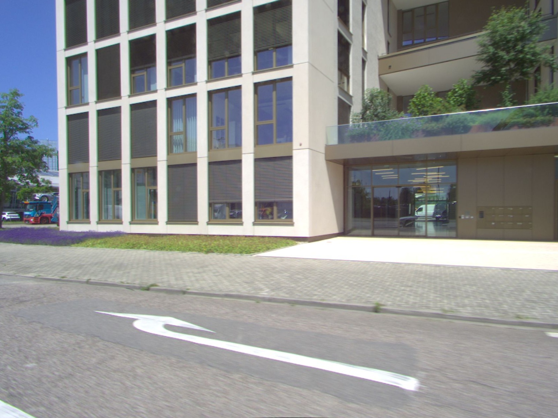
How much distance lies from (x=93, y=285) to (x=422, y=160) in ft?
50.9

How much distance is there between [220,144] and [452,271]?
13.9 meters

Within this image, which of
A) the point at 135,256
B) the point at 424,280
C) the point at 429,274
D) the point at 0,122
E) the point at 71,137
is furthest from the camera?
the point at 0,122

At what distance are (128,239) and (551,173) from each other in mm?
18967

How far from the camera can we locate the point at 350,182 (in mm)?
21983

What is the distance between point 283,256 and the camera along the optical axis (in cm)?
1137

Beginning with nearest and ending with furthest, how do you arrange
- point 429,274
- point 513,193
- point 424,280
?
point 424,280 < point 429,274 < point 513,193

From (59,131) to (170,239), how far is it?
1389 cm

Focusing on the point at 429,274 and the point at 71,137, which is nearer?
the point at 429,274

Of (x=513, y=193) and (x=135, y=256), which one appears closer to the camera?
(x=135, y=256)

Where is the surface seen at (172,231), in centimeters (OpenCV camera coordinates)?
(-576, 118, 1883)

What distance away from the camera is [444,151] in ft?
48.2

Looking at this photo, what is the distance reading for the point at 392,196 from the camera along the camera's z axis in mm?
28552

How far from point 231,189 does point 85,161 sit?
35.3ft

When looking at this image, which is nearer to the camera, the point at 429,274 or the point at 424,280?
the point at 424,280

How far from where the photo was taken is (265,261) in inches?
413

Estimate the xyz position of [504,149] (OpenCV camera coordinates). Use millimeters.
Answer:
(10570, -2660, 15746)

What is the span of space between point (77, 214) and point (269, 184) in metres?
14.5

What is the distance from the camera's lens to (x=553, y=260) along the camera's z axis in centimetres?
979

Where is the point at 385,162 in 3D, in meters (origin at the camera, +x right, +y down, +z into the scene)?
(5.69, -2.41, 18.18)

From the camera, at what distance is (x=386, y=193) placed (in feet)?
87.9

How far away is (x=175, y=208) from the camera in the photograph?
18942 millimetres

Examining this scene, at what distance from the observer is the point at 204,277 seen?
8.41 meters
